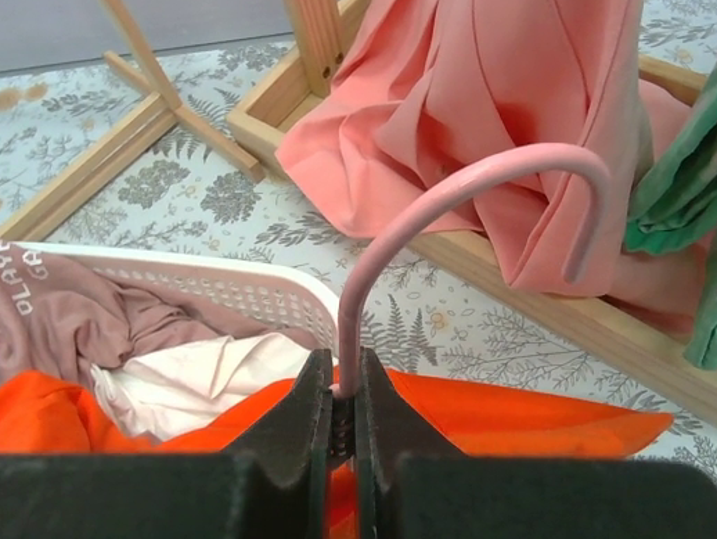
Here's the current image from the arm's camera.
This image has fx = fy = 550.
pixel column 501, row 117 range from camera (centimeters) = 29.5
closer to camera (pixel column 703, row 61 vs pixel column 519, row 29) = pixel column 519, row 29
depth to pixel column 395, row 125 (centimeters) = 37.5
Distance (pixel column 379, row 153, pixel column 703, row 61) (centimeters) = 32.8
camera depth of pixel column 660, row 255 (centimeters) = 32.3
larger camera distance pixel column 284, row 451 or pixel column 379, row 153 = pixel column 379, row 153
